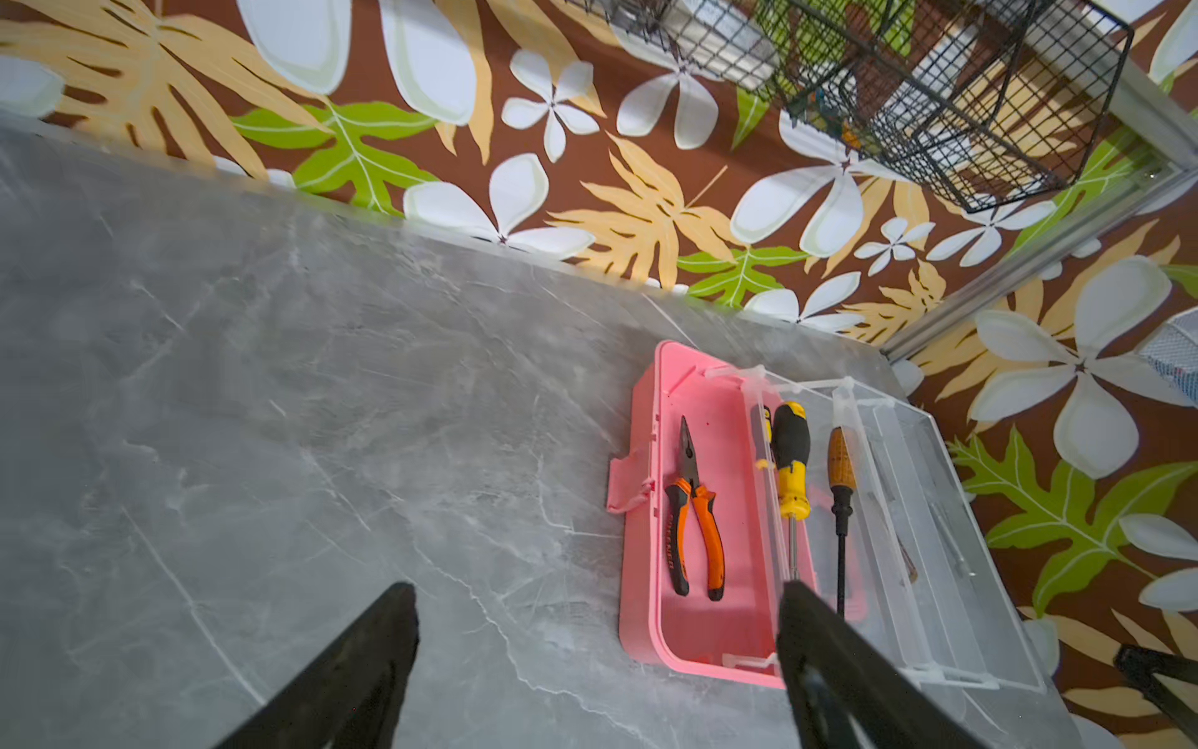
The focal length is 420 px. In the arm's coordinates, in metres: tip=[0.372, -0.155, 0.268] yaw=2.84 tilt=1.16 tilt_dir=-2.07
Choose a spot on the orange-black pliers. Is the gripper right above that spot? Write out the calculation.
Orange-black pliers: at (688, 490)
Spot straight below the gripper: (441, 682)
Gap right in the picture ≈ 0.200 m
Gap up in the picture ≈ 0.144 m
Picture right, in the arm's axes = (cos(yaw), sin(yaw)) = (cos(2.84), sin(2.84)) = (-0.955, 0.297)
Picture up, in the arm's axes = (-sin(yaw), cos(yaw)) = (-0.297, -0.955)
Move = gap right · picture right + gap up · picture up = 0.200 · (-0.955, 0.297) + 0.144 · (-0.297, -0.955) = (-0.234, -0.078) m
Target = tip + move = (0.372, -0.155) + (-0.234, -0.078) = (0.138, -0.233) m
Length of the move = √((-0.234)² + (-0.078)²) = 0.247 m
Lined up (within 0.02 m)? 0.247 ≥ 0.02, so no
